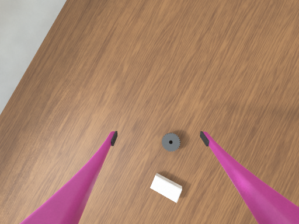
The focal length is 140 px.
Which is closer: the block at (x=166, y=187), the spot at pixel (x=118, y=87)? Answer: The closer one is the block at (x=166, y=187).
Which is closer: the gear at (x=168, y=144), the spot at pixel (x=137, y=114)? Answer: The closer one is the gear at (x=168, y=144).
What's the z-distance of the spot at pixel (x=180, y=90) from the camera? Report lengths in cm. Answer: Roughly 26.3 centimeters from the viewpoint.
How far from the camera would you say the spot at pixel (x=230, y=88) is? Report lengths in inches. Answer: Its depth is about 9.7 inches.
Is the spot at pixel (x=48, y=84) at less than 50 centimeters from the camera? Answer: yes
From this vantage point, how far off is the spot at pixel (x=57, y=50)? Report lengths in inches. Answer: Looks like 13.3 inches.
